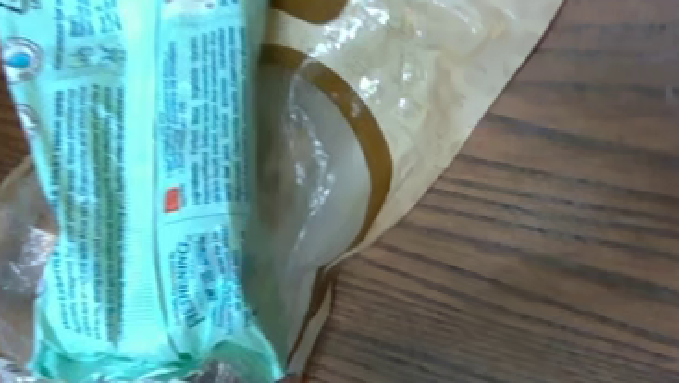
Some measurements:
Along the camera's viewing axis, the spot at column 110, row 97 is 143 mm out.
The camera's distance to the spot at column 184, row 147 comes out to 135 mm.
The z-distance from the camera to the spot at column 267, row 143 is 152 mm.
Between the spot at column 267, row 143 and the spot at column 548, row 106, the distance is 70 mm.
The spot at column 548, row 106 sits 152 mm from the camera.
